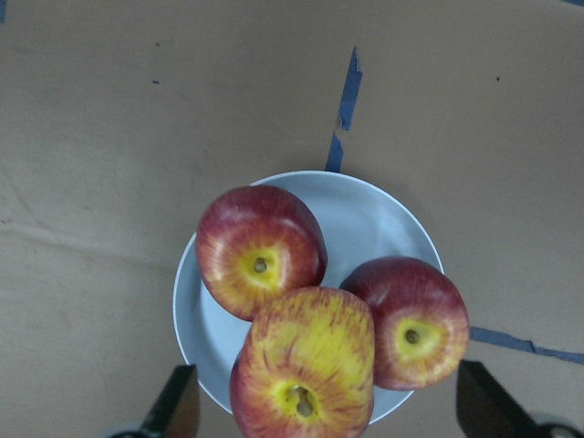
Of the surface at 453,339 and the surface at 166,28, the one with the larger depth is the surface at 166,28.
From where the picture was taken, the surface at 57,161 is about 285 mm away.
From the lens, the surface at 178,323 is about 281 mm away.
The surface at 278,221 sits 223 mm from the camera.
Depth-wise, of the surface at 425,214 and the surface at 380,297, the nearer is the surface at 380,297.
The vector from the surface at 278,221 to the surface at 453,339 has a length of 117 mm.
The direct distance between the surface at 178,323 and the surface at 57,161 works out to 137 mm.
